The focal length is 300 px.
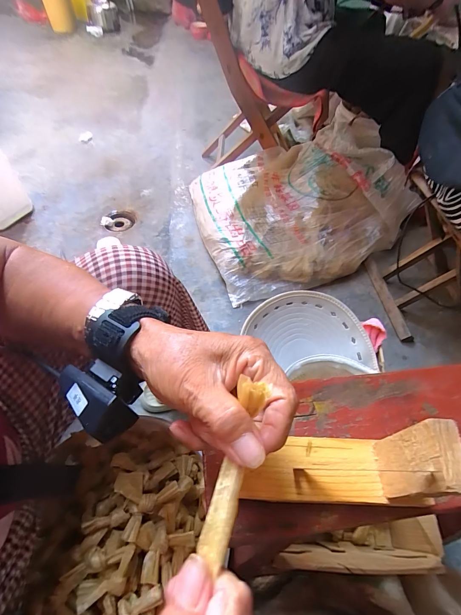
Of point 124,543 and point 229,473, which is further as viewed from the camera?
point 124,543

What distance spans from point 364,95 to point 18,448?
117.1cm

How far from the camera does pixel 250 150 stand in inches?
42.07

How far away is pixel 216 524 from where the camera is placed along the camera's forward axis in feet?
0.507

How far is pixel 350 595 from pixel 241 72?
115.0 centimetres

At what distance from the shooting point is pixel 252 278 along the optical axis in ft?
2.878

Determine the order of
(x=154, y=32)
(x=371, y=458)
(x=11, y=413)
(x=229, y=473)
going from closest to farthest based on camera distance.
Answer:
(x=229, y=473)
(x=371, y=458)
(x=11, y=413)
(x=154, y=32)

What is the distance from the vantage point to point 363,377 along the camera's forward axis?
0.990 ft

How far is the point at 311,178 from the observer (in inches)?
36.93

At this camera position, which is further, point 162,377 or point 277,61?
point 277,61

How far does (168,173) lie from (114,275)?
103.2 centimetres

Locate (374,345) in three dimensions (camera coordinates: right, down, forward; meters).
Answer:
(0.246, 0.065, 0.516)

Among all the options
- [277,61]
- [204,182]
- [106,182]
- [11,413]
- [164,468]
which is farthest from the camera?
[106,182]

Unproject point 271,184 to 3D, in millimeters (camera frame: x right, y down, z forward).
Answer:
(132, -400, 979)

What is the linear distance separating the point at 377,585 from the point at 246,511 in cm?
37.3

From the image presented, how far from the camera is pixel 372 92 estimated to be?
900 millimetres

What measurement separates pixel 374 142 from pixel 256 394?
1.152 meters

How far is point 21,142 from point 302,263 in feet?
4.943

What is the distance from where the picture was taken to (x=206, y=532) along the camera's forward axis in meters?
0.154

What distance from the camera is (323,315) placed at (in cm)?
51.7

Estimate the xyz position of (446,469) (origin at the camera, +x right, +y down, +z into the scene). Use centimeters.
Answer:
(12.2, 9.1, 17.0)

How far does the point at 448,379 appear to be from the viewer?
0.304 m

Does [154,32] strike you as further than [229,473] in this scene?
Yes
